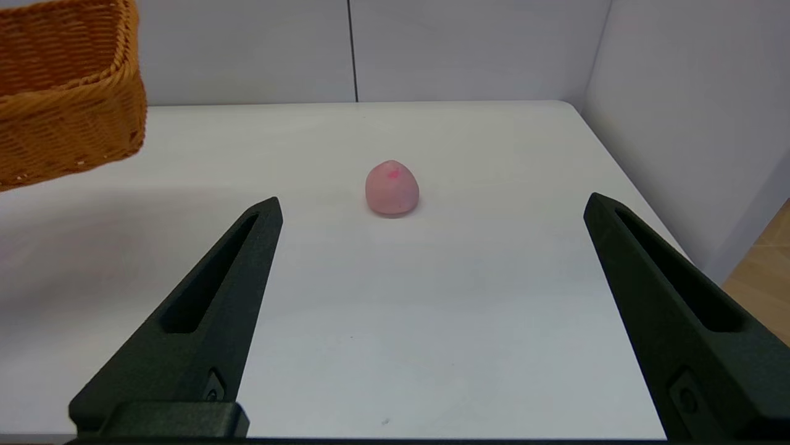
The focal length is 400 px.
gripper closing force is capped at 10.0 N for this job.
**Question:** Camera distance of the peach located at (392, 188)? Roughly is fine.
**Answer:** 40 centimeters

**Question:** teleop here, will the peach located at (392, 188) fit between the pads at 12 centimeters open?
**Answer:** yep

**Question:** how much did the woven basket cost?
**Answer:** i can't tell what the basket cost from a photo.

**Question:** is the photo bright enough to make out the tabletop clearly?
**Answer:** yes, the tabletop is well lit and easy to see.

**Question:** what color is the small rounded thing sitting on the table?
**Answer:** it's pink.

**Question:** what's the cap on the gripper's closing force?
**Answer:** 10.0 N

